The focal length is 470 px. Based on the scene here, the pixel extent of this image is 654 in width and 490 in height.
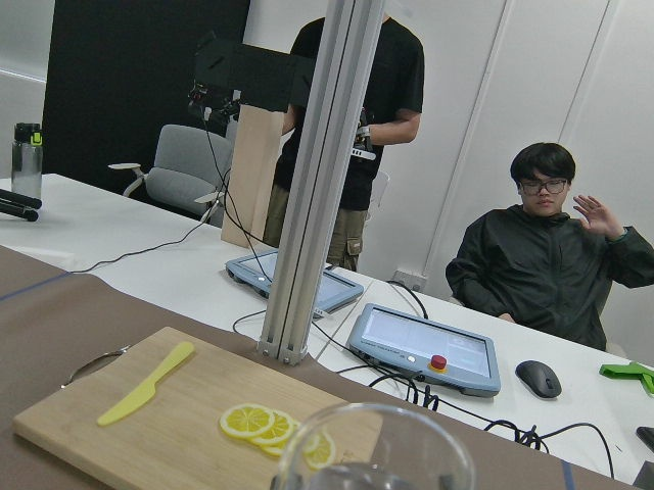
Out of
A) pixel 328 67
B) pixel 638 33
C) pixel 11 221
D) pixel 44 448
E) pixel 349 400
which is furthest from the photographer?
pixel 638 33

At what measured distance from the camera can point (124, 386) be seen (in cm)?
53.7

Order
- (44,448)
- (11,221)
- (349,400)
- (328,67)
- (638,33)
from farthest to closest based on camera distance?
1. (638,33)
2. (11,221)
3. (349,400)
4. (328,67)
5. (44,448)

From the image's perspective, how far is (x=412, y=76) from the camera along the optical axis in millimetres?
1625

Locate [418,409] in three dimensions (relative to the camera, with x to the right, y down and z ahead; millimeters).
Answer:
(123, 228, 646)

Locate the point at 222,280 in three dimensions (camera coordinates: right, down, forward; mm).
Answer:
(-256, 89, 1142)

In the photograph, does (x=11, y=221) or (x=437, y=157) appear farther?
(x=437, y=157)

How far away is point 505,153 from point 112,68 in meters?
2.173

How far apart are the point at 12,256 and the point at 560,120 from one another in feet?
7.401

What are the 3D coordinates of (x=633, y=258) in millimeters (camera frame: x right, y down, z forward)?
(1011, 51, 1563)

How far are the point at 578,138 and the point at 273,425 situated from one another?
223.0 cm

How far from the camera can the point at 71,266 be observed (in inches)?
40.48

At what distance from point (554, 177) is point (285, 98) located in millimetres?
946

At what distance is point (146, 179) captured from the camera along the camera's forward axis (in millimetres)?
2526

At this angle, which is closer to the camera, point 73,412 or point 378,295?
point 73,412

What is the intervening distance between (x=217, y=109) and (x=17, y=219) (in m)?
0.631

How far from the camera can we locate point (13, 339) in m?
0.601

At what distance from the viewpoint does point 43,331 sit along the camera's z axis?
0.630 m

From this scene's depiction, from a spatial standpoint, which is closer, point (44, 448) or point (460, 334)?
point (44, 448)

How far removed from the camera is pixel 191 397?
54.5cm

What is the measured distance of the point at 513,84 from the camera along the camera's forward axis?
2.252m

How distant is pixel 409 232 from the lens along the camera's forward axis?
2571 mm

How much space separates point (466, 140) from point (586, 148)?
1.800 ft
